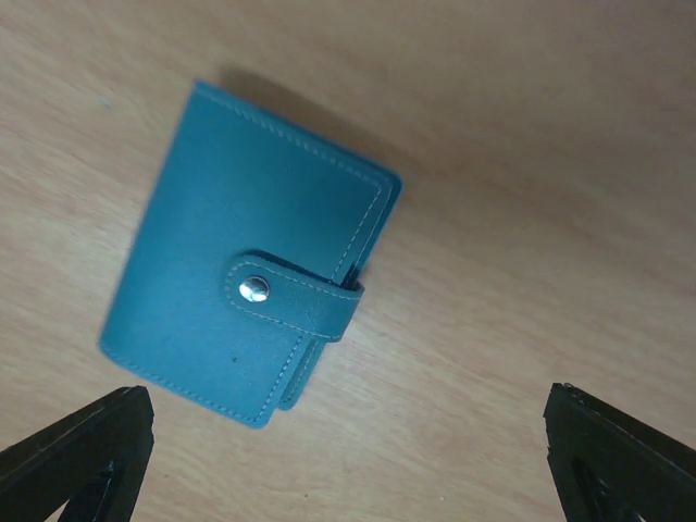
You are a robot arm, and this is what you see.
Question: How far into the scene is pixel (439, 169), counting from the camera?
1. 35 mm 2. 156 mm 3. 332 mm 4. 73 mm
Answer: 2

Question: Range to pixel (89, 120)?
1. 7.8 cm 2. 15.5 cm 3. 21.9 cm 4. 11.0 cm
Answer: 2

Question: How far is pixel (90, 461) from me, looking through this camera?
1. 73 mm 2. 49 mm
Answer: 1

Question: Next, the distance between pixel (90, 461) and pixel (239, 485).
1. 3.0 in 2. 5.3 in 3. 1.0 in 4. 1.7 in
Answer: 2

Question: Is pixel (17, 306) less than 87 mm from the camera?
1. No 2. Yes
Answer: 1

